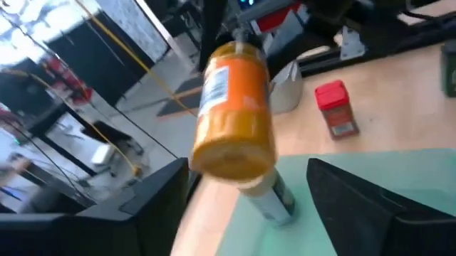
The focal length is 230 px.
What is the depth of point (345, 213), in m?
0.076
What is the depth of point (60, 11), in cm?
407.8
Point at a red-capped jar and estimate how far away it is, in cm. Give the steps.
Pixel: (331, 93)
Opposite edges: (327, 83), (345, 136)
Size in the image = sqrt((345 - 327)**2 + (136 - 83)**2) = 56 px
Real size ~ 9.5 cm
Depth = focal length * real size / size in the image = 230 * 9.5 / 56 = 39.0 cm
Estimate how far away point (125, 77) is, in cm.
486.6
